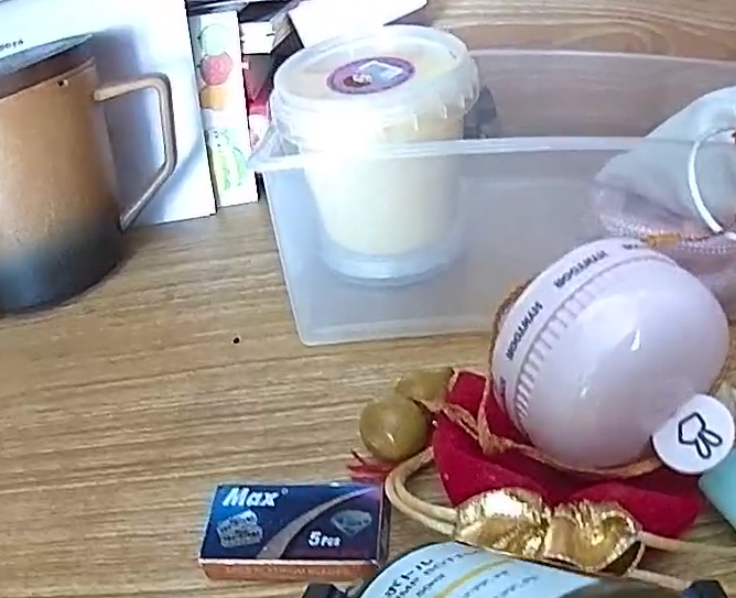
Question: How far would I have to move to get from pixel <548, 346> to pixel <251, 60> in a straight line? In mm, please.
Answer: Straight line: 262mm.

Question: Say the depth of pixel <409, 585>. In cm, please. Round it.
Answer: The depth is 10cm.

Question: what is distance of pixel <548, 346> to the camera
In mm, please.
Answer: It's 153mm away.

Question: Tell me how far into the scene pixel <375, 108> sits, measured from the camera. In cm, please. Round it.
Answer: It's about 20cm away.

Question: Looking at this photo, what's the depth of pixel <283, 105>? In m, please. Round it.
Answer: The camera is 0.21m from pixel <283, 105>.

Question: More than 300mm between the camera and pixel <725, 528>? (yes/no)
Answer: no

